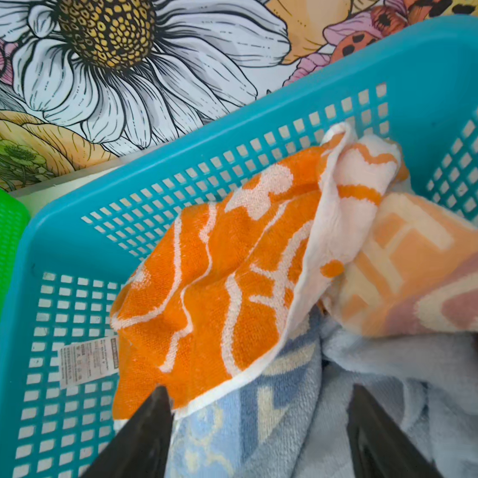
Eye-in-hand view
[request] so is the grey towel at 388,365 left of the tool tip or what
[reply] No.
[request] Wrist camera view: which way, up or down, to aim the gripper at the blue basket at 433,60?
[reply] up
[request] What is the remaining forward travel for the fingers to reach the orange towel at 220,285? Answer in inches.
[reply] 2.8
[request] Say how far the tool tip is from the lettered towel at 433,272. Answer in inches.
[reply] 3.5
[request] Is the blue basket at 433,60 located on the left relative to the gripper in this image?
[reply] No.
[request] Along the gripper's forward direction, how far do the fingertips have left to the blue basket at 433,60? Answer in inches.
[reply] 4.8
[request] Does the end effector have to travel left to line up with the orange towel at 220,285?
[reply] Yes.
[request] Along the line the hand is pointing, how far ahead of the fingertips does the grey towel at 388,365 lie? Answer in inches.
[reply] 1.2
